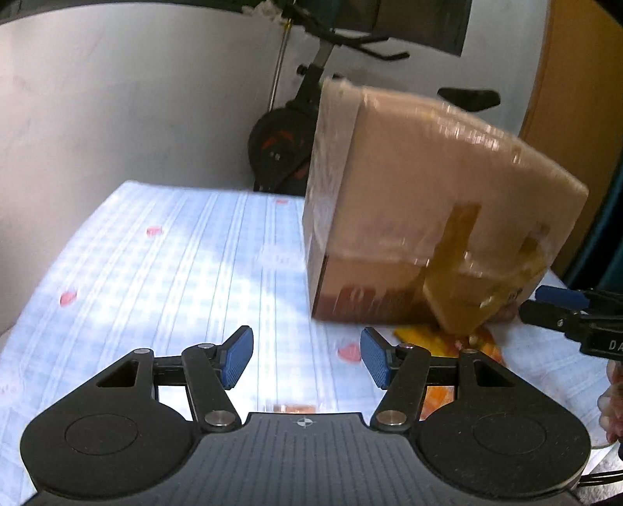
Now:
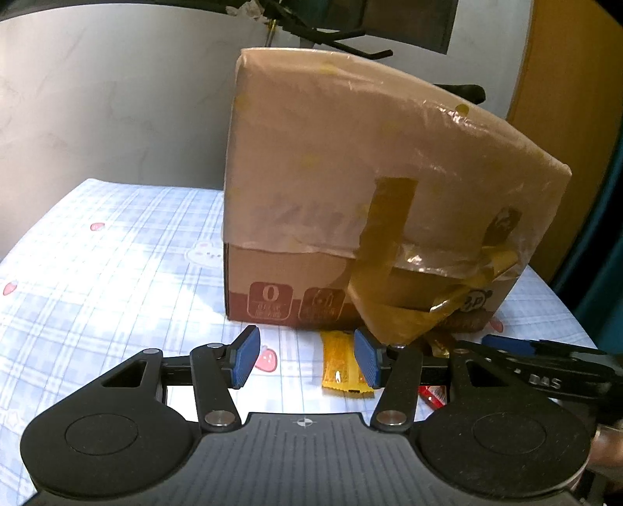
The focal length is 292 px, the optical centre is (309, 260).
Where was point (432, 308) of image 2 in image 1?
[482, 304]
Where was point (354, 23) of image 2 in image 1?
[368, 23]
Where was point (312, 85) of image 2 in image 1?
[418, 130]
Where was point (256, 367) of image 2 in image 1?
[343, 359]
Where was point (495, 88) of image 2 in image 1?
[510, 92]
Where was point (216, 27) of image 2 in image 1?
[235, 27]
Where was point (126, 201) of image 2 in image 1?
[177, 206]
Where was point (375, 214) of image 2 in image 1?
[449, 231]
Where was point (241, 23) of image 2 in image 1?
[258, 23]
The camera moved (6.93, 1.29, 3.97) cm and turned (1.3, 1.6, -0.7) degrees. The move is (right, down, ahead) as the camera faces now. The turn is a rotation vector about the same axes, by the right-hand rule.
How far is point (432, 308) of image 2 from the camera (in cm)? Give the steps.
In image 1: (482, 304)
Lens distortion: too large to triangulate
Depth by eye ≈ 24.5 cm
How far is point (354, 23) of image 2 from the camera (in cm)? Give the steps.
In image 1: (368, 23)
Lens distortion: too large to triangulate
Depth by eye ≈ 110.5 cm
